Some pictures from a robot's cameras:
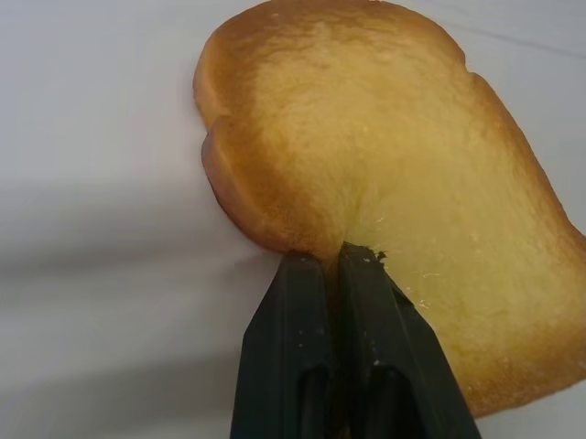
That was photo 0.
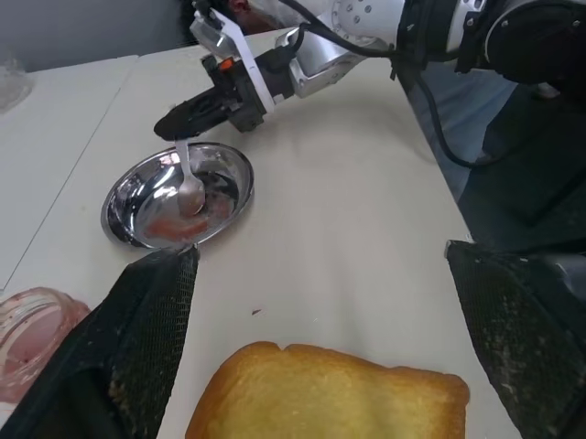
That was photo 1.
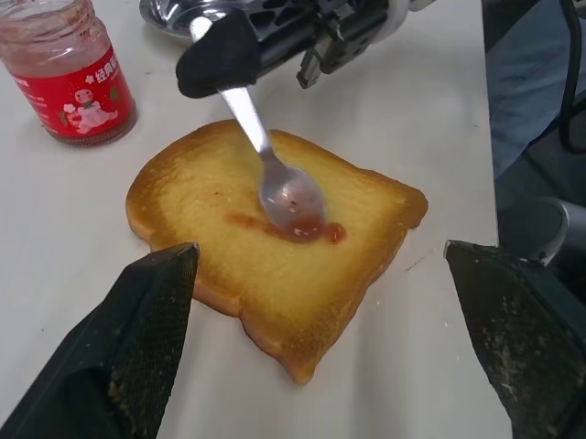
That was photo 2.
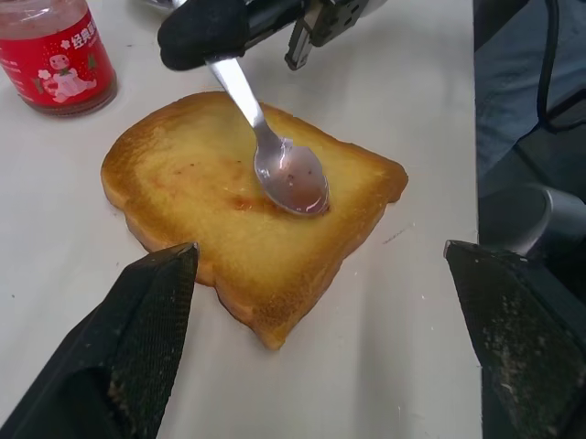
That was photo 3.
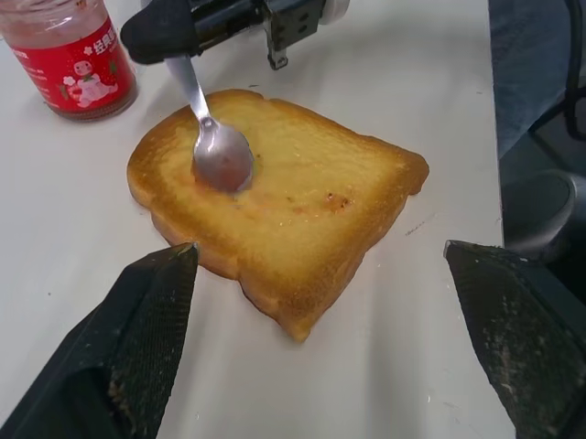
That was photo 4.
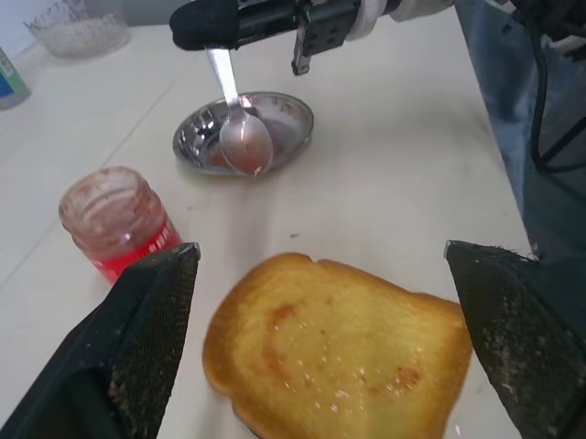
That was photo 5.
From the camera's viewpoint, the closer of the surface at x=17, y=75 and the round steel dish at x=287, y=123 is the round steel dish at x=287, y=123.
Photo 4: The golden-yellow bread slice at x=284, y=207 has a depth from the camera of 0.167 metres.
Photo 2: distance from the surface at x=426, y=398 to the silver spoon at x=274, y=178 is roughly 0.114 metres
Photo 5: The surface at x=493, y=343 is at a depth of 0.076 metres.
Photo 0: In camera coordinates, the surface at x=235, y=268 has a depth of 0.098 metres.
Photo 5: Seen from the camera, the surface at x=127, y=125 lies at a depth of 0.442 metres.
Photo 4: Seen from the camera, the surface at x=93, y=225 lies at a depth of 0.189 metres.
